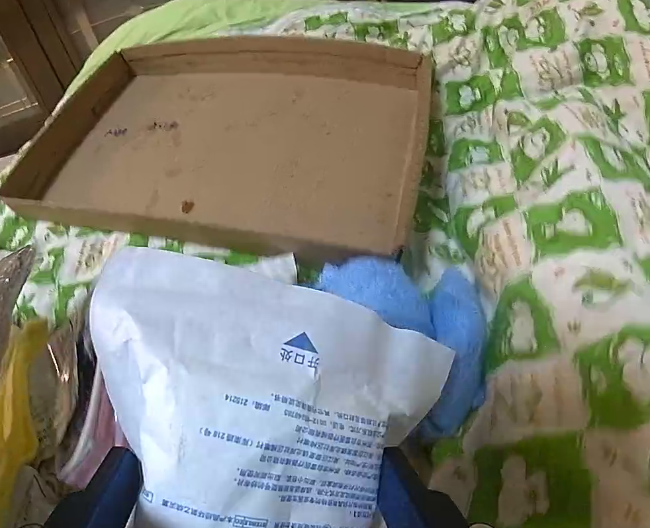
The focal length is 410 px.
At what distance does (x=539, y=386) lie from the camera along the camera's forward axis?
12.6 cm

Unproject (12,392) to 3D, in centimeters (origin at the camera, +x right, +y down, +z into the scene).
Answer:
(-15.8, 6.0, 15.4)

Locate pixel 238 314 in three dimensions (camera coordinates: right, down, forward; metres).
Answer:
(-0.023, 0.013, 0.104)

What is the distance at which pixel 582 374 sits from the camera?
0.114m

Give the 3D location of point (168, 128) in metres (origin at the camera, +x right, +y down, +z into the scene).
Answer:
(-0.122, -0.117, 0.305)

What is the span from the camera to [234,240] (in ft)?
0.714

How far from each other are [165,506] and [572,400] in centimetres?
12.6

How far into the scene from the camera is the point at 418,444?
15.9cm

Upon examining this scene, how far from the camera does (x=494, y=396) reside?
0.458 ft

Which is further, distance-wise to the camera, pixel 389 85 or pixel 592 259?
pixel 389 85

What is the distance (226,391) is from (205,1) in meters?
0.464

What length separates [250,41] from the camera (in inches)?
12.63

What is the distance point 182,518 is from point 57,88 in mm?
1541

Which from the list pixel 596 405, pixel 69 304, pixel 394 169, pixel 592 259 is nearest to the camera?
pixel 596 405

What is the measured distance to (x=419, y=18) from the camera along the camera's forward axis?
337mm

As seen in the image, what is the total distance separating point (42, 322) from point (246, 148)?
7.18 inches

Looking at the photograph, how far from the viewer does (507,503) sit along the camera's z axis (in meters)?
0.100

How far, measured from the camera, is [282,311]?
10.7cm

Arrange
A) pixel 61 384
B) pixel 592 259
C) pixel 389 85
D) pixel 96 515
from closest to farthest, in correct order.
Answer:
pixel 96 515 → pixel 592 259 → pixel 61 384 → pixel 389 85

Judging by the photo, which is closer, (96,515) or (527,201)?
(96,515)

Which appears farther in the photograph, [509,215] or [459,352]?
[509,215]

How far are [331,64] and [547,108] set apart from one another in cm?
18.1
